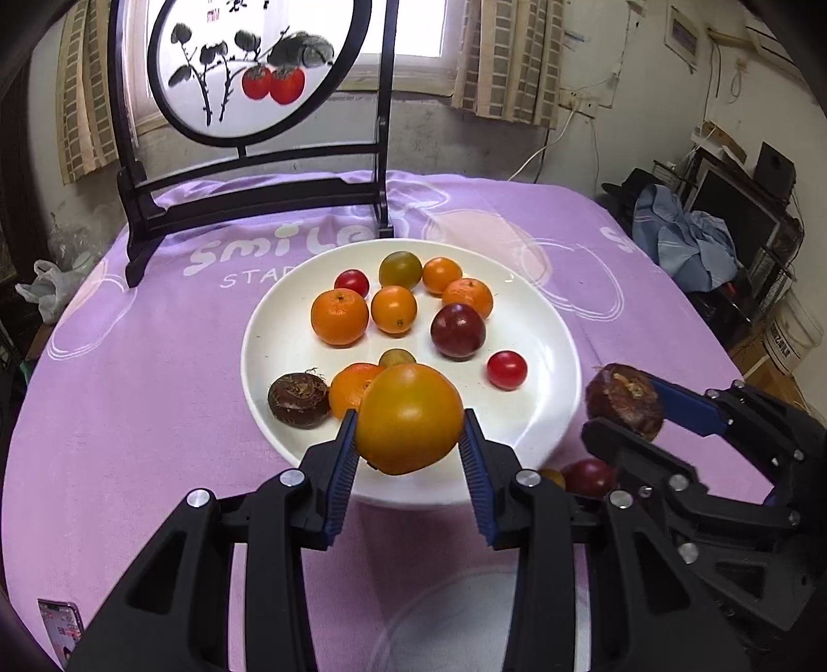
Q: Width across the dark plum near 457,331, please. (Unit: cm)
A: 4.1 centimetres
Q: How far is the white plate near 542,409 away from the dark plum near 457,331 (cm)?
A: 8.6 centimetres
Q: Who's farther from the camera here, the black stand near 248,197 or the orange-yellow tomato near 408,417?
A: the black stand
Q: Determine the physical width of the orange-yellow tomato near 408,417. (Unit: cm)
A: 3.6 centimetres
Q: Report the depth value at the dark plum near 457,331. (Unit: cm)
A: 22.8 centimetres
